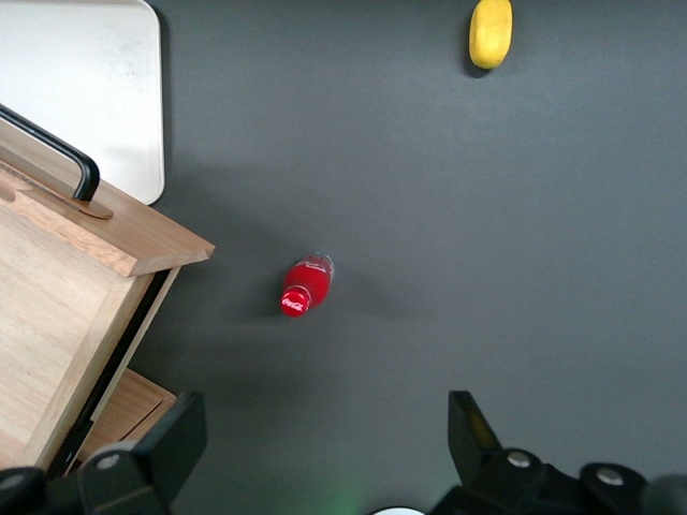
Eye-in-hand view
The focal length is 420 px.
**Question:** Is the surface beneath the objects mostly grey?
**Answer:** Yes, it is grey.

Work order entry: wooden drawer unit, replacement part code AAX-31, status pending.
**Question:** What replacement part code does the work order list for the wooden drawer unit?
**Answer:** The replacement part code listed is AAX-31.

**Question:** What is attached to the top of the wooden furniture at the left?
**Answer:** A black handle

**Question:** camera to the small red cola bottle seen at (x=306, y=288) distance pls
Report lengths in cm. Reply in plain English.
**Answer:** Relative to the camera, the small red cola bottle seen at (x=306, y=288) sits at a depth of 43.3 centimeters.

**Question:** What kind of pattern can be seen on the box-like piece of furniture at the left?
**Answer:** Wood grain

